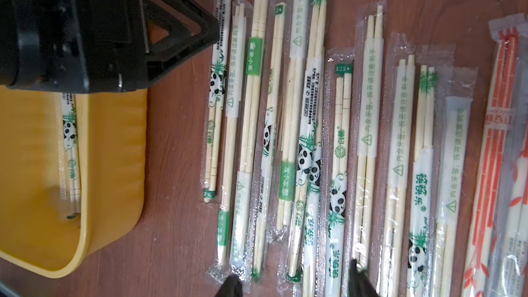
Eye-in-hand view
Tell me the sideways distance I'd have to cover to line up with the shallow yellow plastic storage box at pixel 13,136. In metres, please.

left: 0.288

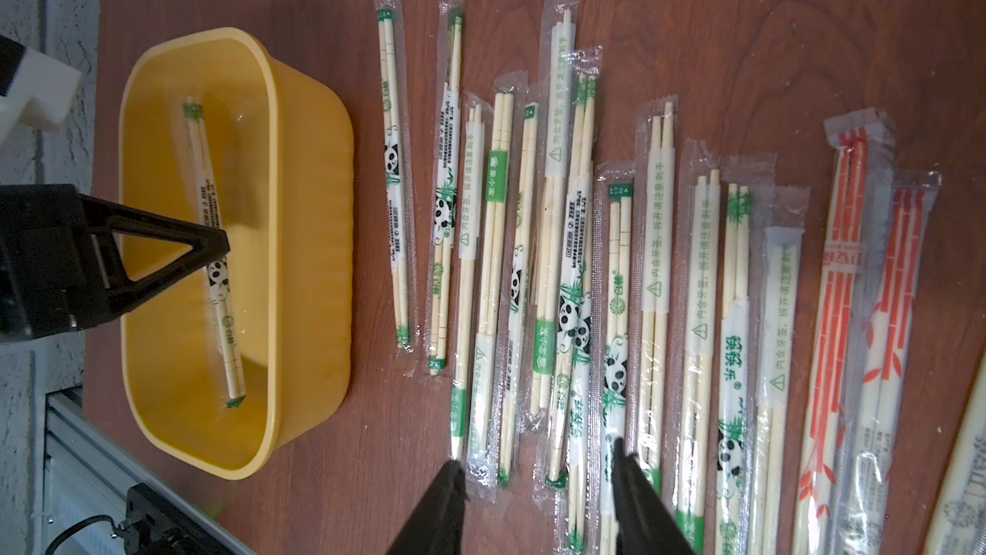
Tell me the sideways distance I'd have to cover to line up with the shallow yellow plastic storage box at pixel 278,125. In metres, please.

left: 0.140

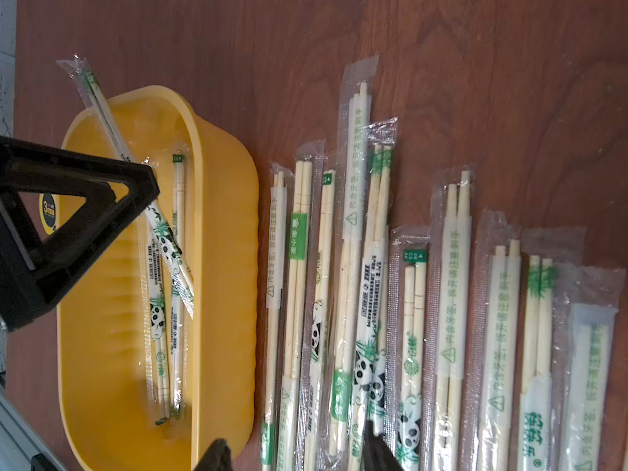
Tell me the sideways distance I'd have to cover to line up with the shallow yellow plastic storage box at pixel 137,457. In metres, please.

left: 0.130

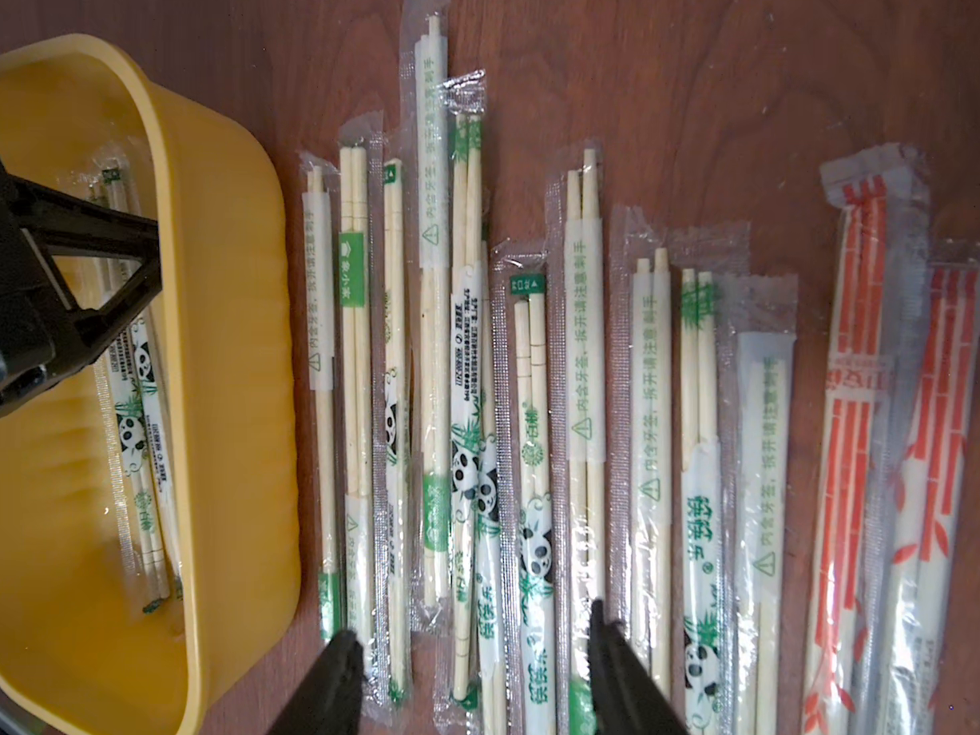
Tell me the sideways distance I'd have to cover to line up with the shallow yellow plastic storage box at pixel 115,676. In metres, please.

left: 0.166

